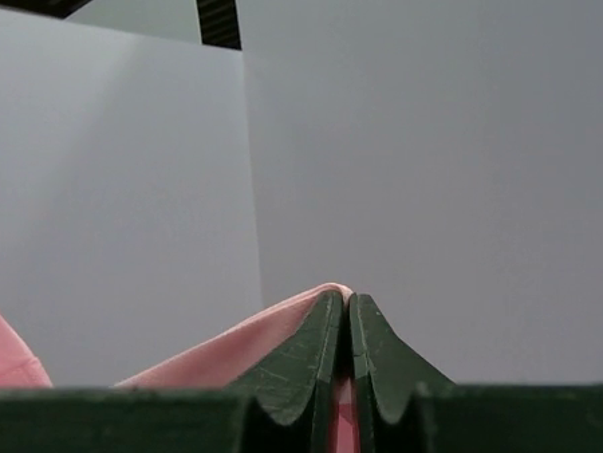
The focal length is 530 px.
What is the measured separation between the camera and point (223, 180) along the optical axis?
107.0cm

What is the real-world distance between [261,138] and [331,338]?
39.80 inches

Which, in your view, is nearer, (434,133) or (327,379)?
(327,379)

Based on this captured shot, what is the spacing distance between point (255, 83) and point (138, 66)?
0.236 metres

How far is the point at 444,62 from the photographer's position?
0.776m

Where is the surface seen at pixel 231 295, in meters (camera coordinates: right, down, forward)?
(-0.141, 0.140, 1.086)

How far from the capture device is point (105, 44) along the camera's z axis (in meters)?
0.910

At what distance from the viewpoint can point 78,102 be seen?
0.880 m

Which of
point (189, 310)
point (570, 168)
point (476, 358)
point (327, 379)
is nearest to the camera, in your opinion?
point (327, 379)

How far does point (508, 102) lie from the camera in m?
0.709

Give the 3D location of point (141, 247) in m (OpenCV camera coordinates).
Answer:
(-0.279, 0.037, 0.952)

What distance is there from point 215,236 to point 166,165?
167 mm

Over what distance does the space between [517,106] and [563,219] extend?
16.6 cm

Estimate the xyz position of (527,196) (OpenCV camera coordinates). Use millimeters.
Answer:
(312, -42, 704)

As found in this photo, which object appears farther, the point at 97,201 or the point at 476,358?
the point at 97,201

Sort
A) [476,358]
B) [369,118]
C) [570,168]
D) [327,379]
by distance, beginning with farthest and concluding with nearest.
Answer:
[369,118] → [476,358] → [570,168] → [327,379]

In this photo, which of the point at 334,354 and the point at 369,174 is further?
the point at 369,174

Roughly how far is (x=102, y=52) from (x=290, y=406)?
0.952m

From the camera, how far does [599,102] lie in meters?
0.625

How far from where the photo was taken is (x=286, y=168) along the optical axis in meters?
1.047

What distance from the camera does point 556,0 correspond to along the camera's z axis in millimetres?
652

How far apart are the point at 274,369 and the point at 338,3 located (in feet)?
3.033

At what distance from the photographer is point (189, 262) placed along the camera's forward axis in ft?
3.340
